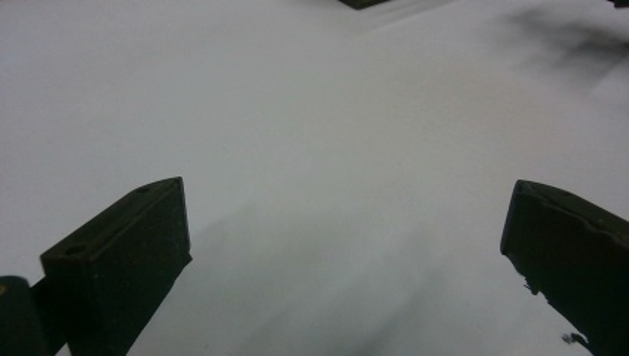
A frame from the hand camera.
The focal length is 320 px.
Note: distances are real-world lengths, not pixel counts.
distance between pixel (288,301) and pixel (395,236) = 6 cm
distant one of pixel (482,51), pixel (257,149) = Pixel (482,51)
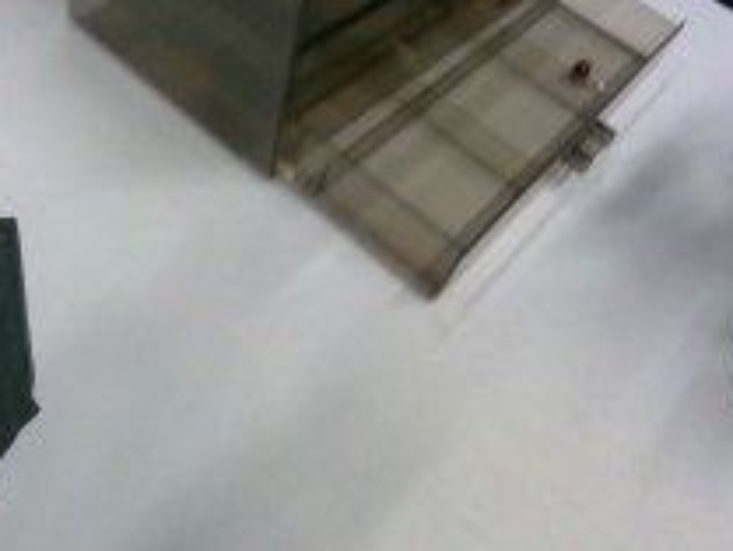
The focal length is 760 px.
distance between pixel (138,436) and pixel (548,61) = 29 cm
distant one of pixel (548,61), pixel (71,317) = Pixel (548,61)
